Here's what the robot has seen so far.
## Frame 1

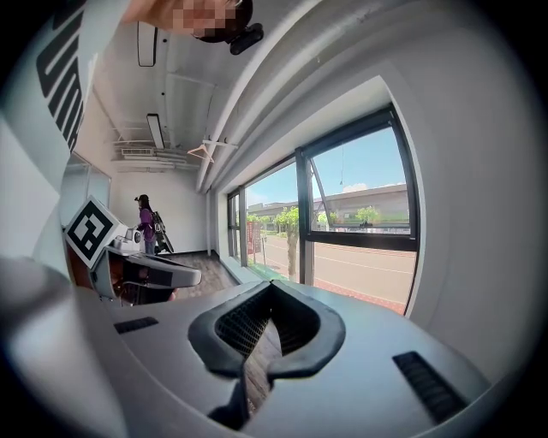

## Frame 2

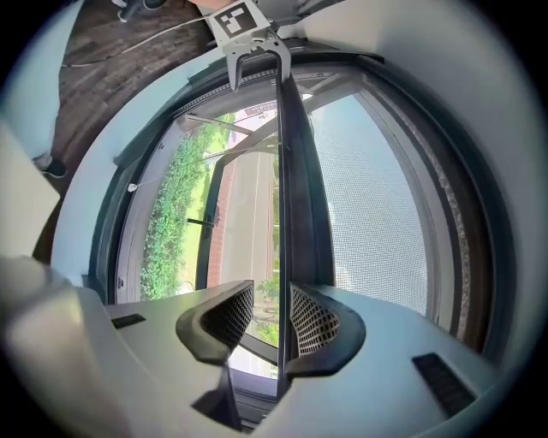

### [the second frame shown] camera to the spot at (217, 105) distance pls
0.38 metres.

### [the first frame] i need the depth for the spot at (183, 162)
3.08 metres.

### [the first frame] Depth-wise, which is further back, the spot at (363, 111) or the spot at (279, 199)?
The spot at (279, 199).

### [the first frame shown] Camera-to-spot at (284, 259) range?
1.64 metres.

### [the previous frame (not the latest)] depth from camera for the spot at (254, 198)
2.27 metres.

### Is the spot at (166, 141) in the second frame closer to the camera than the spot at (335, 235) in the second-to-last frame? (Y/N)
Y.

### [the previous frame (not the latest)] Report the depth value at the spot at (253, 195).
2.28 metres.

